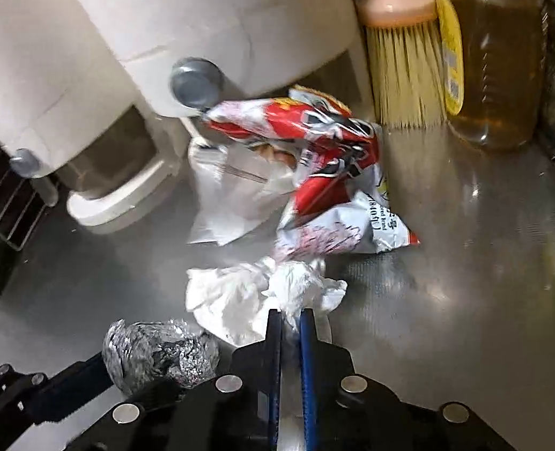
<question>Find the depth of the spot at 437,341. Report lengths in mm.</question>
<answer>Estimated at 126 mm.</answer>
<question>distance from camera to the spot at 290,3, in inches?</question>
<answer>5.1 in from the camera.</answer>
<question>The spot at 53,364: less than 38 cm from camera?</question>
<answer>Yes.</answer>
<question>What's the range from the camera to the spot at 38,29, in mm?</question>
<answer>The spot at 38,29 sits about 149 mm away.</answer>
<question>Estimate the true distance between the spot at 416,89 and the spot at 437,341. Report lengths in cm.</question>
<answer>Looks like 15.4 cm.</answer>
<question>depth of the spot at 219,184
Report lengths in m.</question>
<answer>About 0.148 m.</answer>
